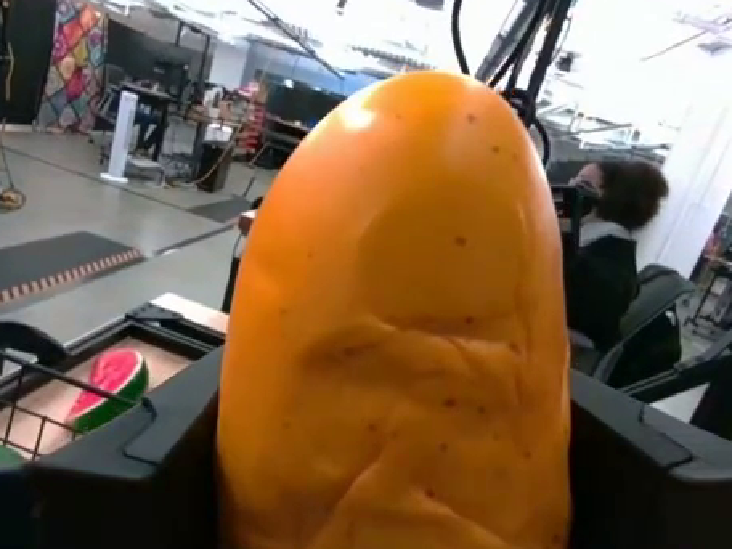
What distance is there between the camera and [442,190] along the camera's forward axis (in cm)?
7.1

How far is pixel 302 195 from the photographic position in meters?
0.076

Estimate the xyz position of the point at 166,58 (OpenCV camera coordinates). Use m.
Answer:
(-2.143, -2.314, 5.413)

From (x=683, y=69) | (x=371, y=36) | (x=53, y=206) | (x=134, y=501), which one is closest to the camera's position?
(x=134, y=501)

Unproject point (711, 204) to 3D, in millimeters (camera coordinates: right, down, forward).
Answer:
(2879, -583, 4467)

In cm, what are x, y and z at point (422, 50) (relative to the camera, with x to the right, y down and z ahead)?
(56.5, -224.6, 522.5)

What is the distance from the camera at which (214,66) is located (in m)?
5.634

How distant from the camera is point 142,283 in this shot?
3.111 metres

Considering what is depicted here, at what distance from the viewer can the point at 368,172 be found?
7.2 cm

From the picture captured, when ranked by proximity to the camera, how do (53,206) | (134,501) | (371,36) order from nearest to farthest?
(134,501)
(53,206)
(371,36)

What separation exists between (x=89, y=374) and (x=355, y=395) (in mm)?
614

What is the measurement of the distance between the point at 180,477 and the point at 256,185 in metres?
6.248

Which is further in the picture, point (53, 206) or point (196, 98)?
point (196, 98)

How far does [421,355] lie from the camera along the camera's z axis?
0.219ft

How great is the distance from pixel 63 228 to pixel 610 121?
484.1cm

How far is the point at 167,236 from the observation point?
4108mm

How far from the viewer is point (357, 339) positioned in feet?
0.221

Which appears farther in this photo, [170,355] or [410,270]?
[170,355]

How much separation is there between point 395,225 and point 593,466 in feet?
0.140

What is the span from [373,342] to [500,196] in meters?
0.027

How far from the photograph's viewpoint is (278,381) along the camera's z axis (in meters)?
0.068

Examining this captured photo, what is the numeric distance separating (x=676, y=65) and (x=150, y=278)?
15.436 feet
